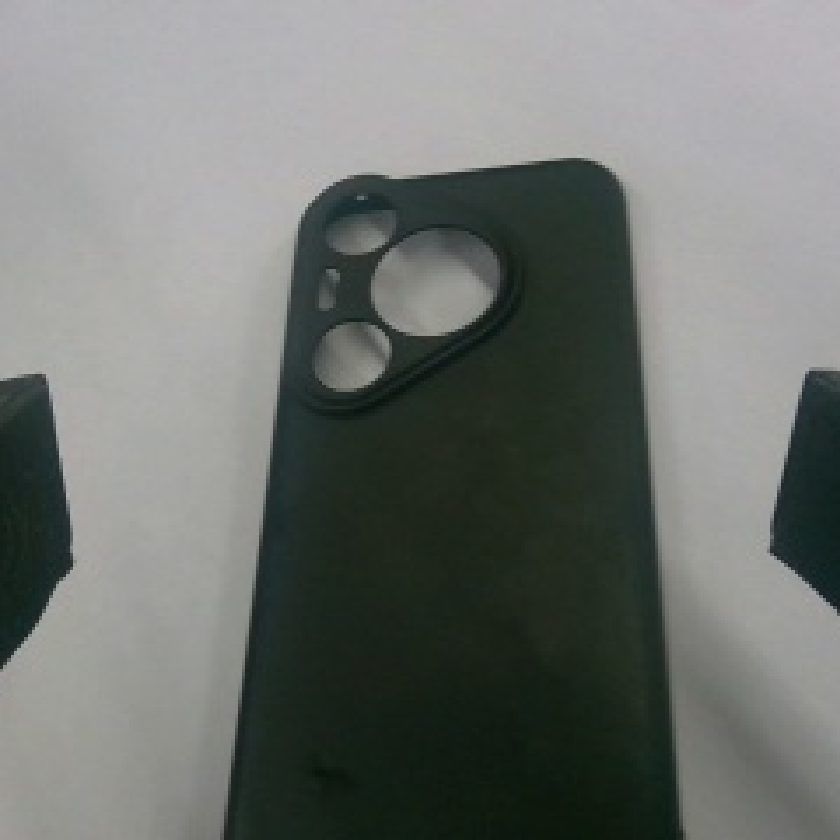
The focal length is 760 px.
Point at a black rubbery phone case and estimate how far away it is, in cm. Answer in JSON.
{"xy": [453, 708], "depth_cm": 13.3}
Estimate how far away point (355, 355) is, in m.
0.17
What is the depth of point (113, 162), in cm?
23.0
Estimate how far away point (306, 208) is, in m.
0.20
